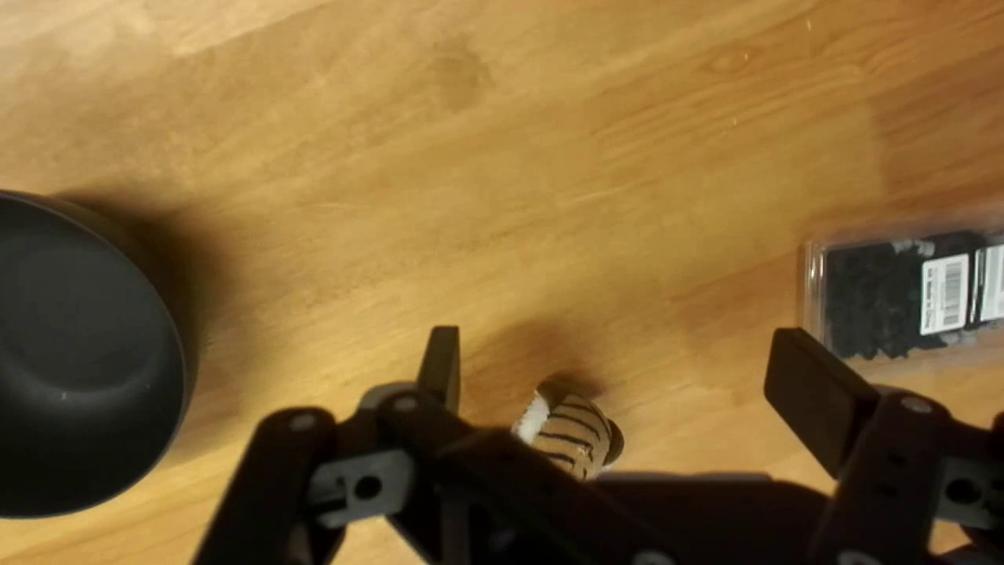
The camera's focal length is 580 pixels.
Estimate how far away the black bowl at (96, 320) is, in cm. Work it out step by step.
Real span: about 14.9 cm
Edge pixels: (97, 216), (97, 503)
Apparent span = 503 - 216 = 287 px
Depth = focal length * real span / apparent span = 580 * 14.9 / 287 = 30.1 cm
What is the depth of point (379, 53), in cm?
31.2
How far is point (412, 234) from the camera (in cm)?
34.2
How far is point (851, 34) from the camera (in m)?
0.335
